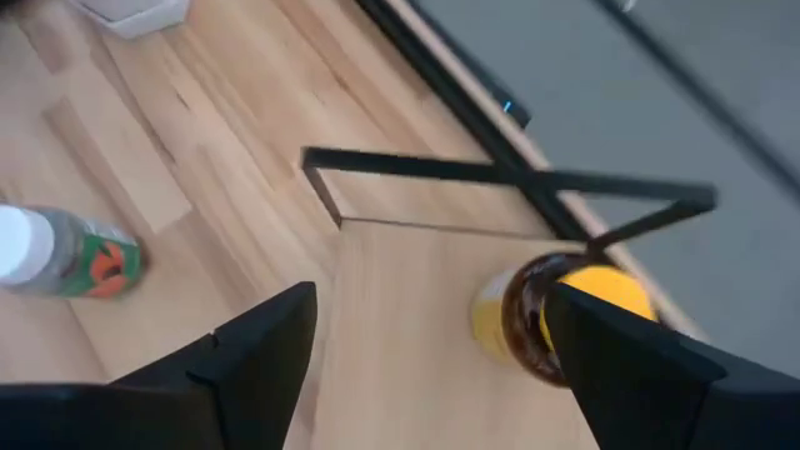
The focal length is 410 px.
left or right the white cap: Left.
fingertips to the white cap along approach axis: 143 millimeters.
